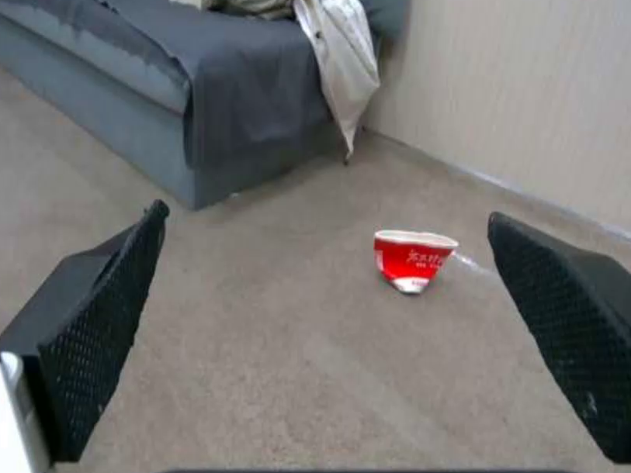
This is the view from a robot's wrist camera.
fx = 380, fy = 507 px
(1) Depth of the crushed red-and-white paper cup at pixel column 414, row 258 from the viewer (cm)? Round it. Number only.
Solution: 73
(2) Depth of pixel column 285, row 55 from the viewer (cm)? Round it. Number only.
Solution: 86
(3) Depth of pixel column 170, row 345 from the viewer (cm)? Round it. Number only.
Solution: 57
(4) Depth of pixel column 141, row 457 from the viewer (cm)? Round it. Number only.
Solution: 44
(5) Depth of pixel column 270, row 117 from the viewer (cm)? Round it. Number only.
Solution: 86
